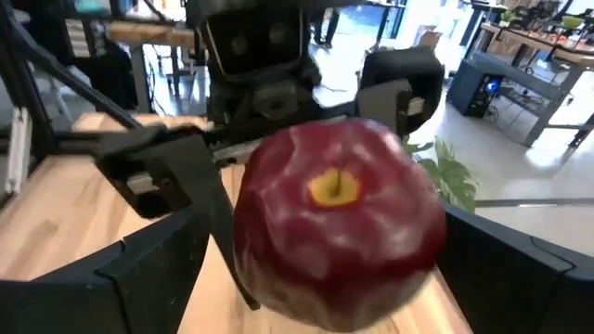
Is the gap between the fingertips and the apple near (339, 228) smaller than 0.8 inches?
no
